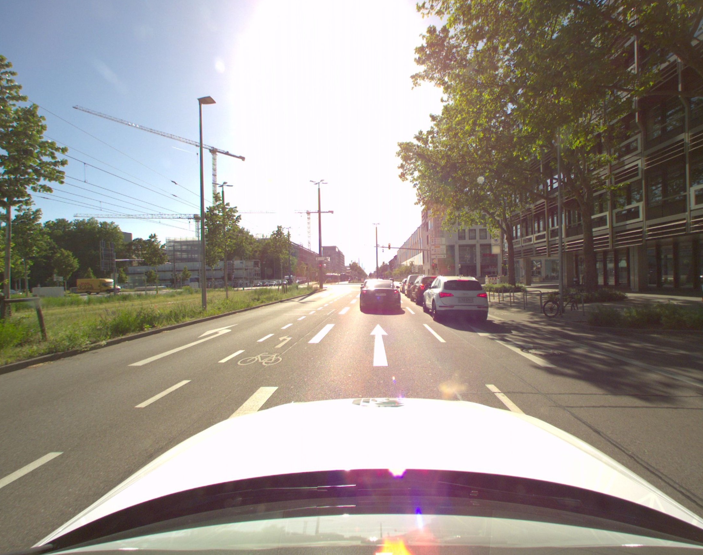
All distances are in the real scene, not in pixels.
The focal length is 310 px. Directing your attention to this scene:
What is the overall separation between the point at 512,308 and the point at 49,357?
1570 cm

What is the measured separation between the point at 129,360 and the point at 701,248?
2832 centimetres

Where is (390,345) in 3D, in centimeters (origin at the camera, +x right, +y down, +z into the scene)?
(87, 150, 693)

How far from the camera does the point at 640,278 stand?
19.1 metres

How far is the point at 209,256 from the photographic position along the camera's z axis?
38.2 m

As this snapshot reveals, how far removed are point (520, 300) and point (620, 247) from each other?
1270 centimetres

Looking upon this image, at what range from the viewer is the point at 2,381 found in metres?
5.03

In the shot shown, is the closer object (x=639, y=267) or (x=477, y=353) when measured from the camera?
(x=477, y=353)

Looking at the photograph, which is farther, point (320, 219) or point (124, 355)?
point (320, 219)

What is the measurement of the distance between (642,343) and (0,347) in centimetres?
1336

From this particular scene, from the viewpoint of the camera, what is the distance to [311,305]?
1750 cm

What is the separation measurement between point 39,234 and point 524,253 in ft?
124

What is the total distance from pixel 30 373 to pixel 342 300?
53.1 ft

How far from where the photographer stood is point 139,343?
7643 millimetres

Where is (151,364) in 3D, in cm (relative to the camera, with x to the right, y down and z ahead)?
(-351, 152, 578)

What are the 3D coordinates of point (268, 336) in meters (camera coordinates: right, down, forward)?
(-2.14, 1.51, 8.30)

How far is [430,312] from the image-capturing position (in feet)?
45.2

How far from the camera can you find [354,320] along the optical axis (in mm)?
11176

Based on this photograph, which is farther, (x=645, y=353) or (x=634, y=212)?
(x=634, y=212)

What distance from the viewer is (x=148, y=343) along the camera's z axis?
7.58m

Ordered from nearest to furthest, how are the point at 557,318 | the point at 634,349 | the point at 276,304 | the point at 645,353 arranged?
the point at 645,353 → the point at 634,349 → the point at 557,318 → the point at 276,304

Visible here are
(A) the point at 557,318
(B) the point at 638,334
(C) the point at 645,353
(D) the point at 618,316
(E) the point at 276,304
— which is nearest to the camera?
(C) the point at 645,353

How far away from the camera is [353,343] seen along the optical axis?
7288 millimetres
